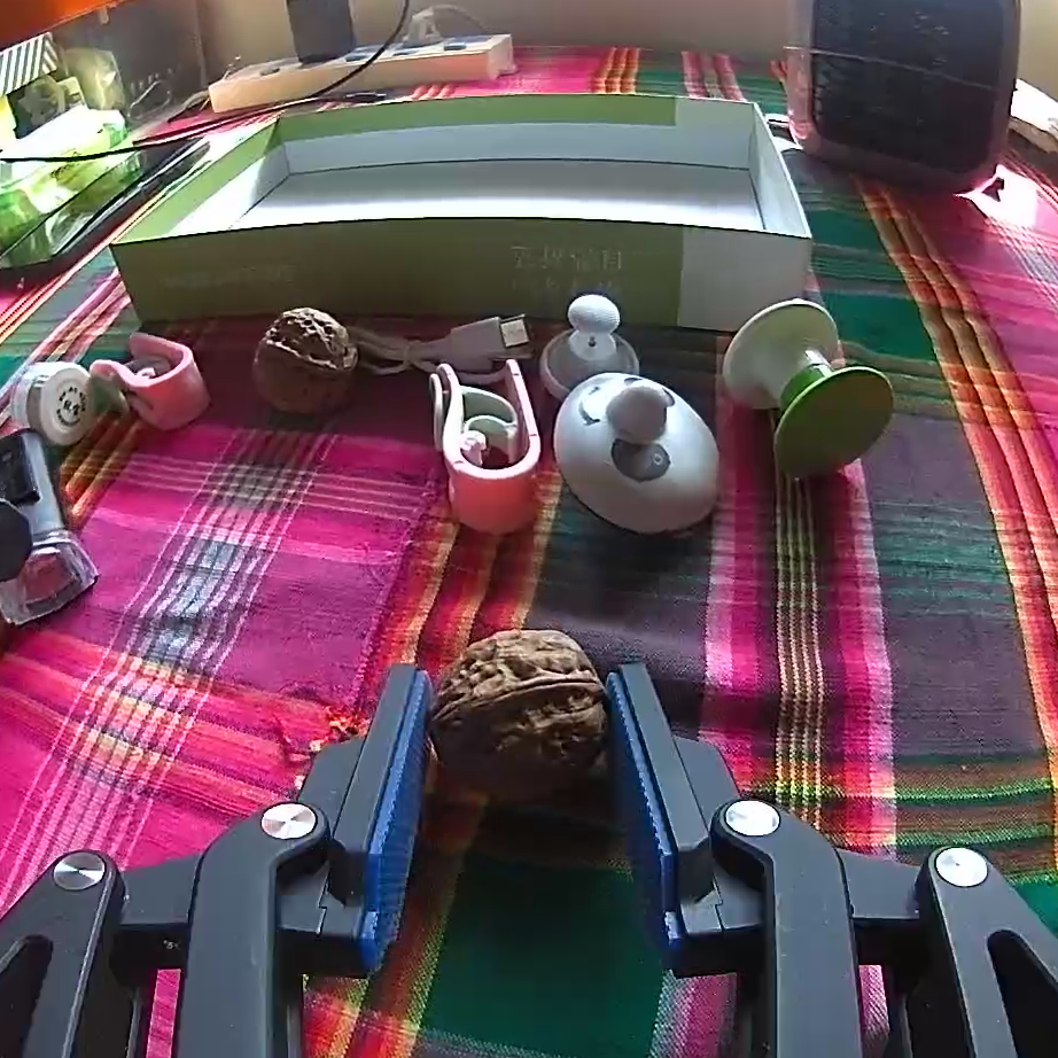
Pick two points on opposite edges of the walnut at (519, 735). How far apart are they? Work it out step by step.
Physical size ~ 2.9 cm
Opposite edges: (519, 629), (519, 802)
Size in pixels = 802 - 629 = 173 px
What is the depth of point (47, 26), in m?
0.41
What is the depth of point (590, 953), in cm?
9.7
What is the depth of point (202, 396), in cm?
20.2
